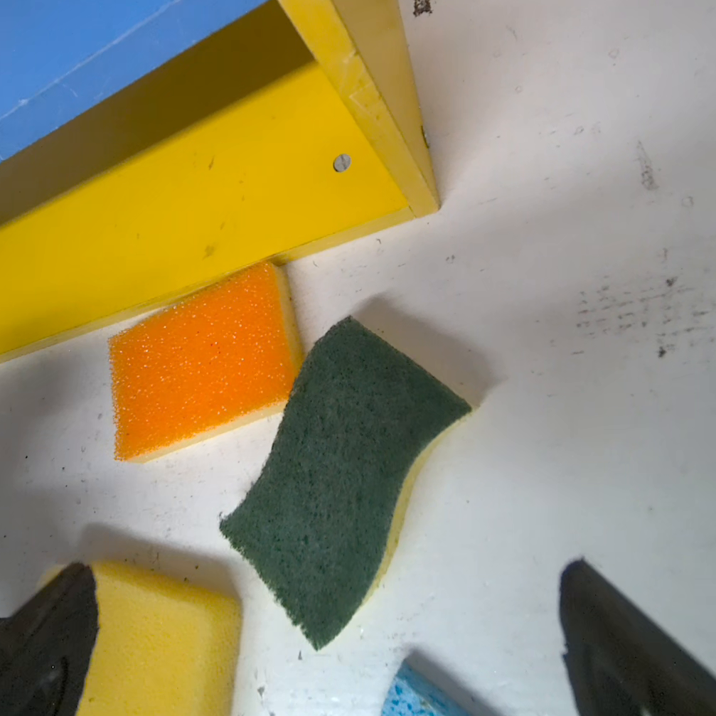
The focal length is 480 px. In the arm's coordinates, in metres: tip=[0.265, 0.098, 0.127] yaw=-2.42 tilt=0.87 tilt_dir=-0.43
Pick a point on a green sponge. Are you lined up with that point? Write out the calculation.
Green sponge: pixel (313, 525)
Spot straight below the gripper: (456, 532)
Error right in the image ≈ -0.054 m
Error up in the image ≈ 0.002 m
Image right, in the arm's axes = (cos(yaw), sin(yaw)) = (cos(-2.42), sin(-2.42)) = (-0.751, -0.661)
Image up, in the arm's axes = (-sin(yaw), cos(yaw)) = (0.661, -0.751)
Move = error right × image right + error up × image up = -0.054 × (-0.751, -0.661) + 0.002 × (0.661, -0.751) = (0.042, 0.034) m
Goal = tip + move = (0.265, 0.098) + (0.042, 0.034) = (0.307, 0.132) m
Distance to move = √(0.042² + 0.034²) = 0.054 m
Lined up (within 0.02 m)? 0.054 ≥ 0.02, so no
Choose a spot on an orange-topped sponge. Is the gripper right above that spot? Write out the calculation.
Orange-topped sponge: pixel (205, 365)
Spot straight below the gripper: (456, 532)
Error right in the image ≈ -0.119 m
Error up in the image ≈ 0.072 m
Image right, in the arm's axes = (cos(yaw), sin(yaw)) = (cos(-2.42), sin(-2.42)) = (-0.751, -0.661)
Image up, in the arm's axes = (-sin(yaw), cos(yaw)) = (0.661, -0.751)
Move = error right × image right + error up × image up = -0.119 × (-0.751, -0.661) + 0.072 × (0.661, -0.751) = (0.137, 0.025) m
Goal = tip + move = (0.265, 0.098) + (0.137, 0.025) = (0.402, 0.123) m
Distance to move = √(0.137² + 0.025²) = 0.139 m
Lined up (within 0.02 m)? 0.139 ≥ 0.02, so no
